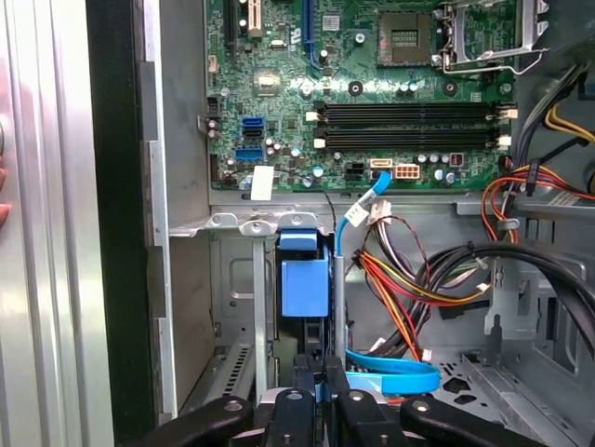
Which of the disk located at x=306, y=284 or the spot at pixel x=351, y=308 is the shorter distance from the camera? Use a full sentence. Depth-wise, of the disk located at x=306, y=284 and the spot at pixel x=351, y=308, the nearer is the disk located at x=306, y=284.
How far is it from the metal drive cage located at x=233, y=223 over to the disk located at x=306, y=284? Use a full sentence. A string stretched from the metal drive cage located at x=233, y=223 to the disk located at x=306, y=284 would measure 4.3 cm.
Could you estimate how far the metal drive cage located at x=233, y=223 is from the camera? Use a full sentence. From the lens, the metal drive cage located at x=233, y=223 is about 16.8 cm away.
